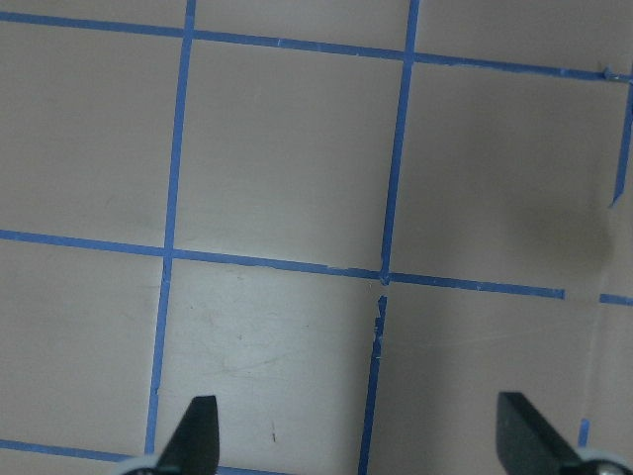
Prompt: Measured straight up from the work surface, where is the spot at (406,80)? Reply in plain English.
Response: Its height is 0 mm.

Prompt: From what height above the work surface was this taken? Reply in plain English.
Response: It's 501 mm up.

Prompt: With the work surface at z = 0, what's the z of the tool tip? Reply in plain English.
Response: The drop is 343 mm.

